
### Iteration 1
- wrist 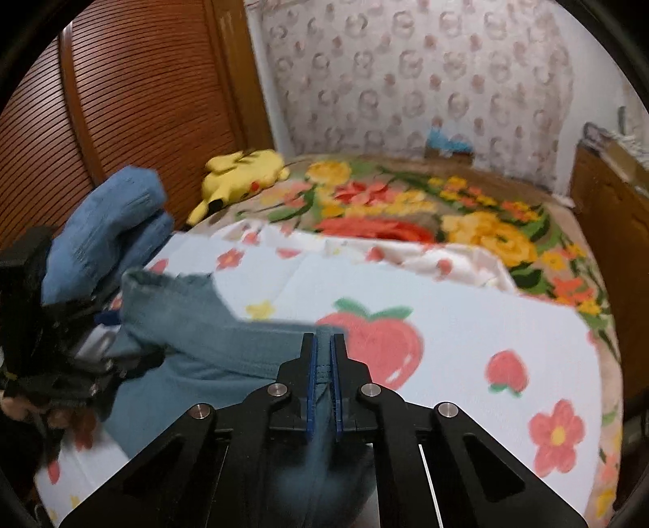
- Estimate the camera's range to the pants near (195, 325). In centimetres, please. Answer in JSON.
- {"estimate_cm": 16.3}
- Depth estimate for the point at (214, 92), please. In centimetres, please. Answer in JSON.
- {"estimate_cm": 81.6}
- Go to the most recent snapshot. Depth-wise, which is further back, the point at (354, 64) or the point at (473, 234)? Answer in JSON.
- {"estimate": "point at (354, 64)"}

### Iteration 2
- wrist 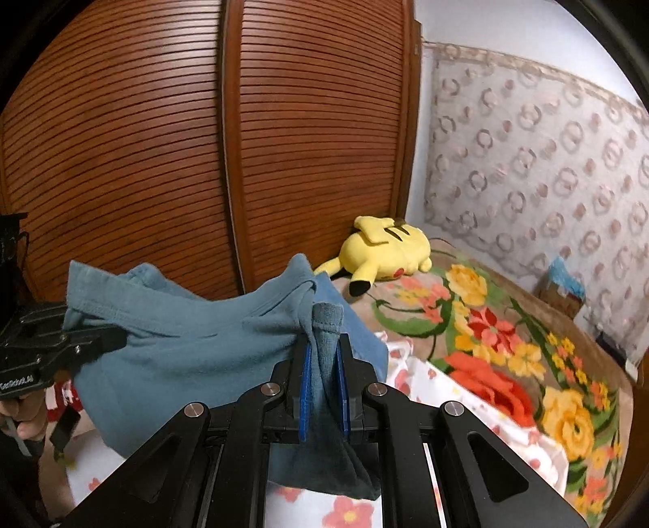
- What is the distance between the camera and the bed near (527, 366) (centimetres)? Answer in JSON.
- {"estimate_cm": 57.0}
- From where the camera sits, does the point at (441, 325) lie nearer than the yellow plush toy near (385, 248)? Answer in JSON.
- {"estimate": true}
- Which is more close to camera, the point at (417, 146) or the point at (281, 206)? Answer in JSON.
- {"estimate": "point at (281, 206)"}
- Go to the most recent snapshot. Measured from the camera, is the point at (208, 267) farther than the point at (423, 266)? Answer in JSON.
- {"estimate": false}
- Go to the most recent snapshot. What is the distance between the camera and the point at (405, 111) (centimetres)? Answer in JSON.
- {"estimate_cm": 81.9}
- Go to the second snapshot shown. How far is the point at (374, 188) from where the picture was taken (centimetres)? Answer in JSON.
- {"estimate_cm": 94.3}
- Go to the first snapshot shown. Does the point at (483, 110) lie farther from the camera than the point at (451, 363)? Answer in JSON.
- {"estimate": true}
